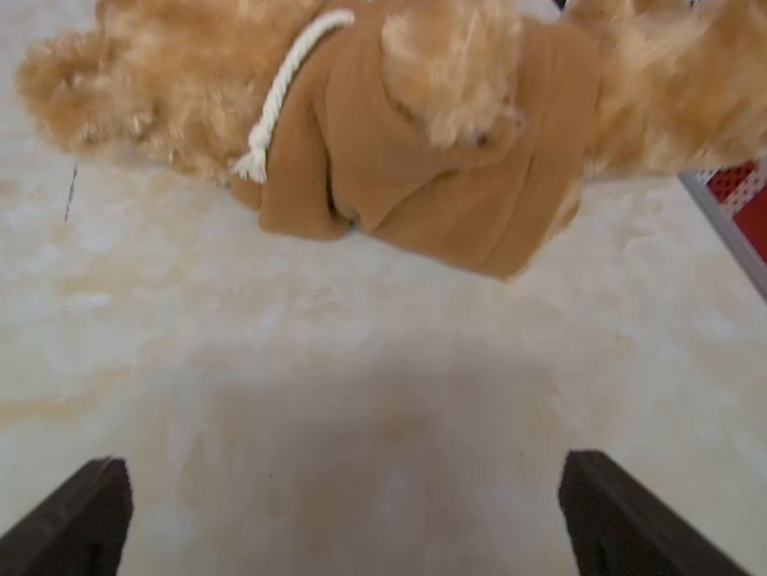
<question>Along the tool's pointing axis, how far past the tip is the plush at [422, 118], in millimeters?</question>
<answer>60 mm.</answer>
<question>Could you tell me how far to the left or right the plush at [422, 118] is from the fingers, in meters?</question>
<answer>0.021 m to the right.</answer>
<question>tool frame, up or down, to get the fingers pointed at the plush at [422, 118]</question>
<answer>Up.</answer>
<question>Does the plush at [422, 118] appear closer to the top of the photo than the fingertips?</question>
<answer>Yes.</answer>
